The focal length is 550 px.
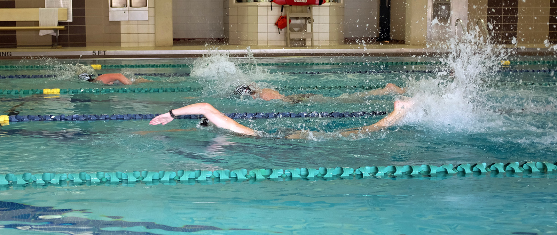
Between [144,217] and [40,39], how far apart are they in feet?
36.3

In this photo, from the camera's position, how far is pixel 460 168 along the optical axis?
2739mm

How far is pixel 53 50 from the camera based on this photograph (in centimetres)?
1075

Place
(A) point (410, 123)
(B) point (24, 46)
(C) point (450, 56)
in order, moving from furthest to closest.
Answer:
(B) point (24, 46), (C) point (450, 56), (A) point (410, 123)

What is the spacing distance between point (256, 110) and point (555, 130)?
227 centimetres

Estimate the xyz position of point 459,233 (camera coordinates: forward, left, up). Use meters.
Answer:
(1.93, -0.64, -0.41)

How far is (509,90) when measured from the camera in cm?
563

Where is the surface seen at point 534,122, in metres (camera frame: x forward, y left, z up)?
(3.95, -1.84, -0.03)

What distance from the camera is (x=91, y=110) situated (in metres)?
4.67

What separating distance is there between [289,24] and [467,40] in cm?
460

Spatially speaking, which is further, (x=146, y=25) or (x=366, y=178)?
(x=146, y=25)

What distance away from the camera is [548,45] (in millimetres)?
11736

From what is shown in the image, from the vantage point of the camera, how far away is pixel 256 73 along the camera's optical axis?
6.88m

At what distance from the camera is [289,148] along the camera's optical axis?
10.7 ft

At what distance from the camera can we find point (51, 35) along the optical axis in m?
12.0

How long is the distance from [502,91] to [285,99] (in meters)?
2.30

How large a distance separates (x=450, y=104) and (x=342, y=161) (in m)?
1.48

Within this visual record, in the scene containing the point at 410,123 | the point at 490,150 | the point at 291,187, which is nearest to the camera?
the point at 291,187

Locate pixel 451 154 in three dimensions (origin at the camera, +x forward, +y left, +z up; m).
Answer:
(3.10, -0.98, -0.21)

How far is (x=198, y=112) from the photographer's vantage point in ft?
11.4

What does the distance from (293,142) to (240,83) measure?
273cm

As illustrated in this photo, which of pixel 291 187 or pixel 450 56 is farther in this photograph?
pixel 450 56
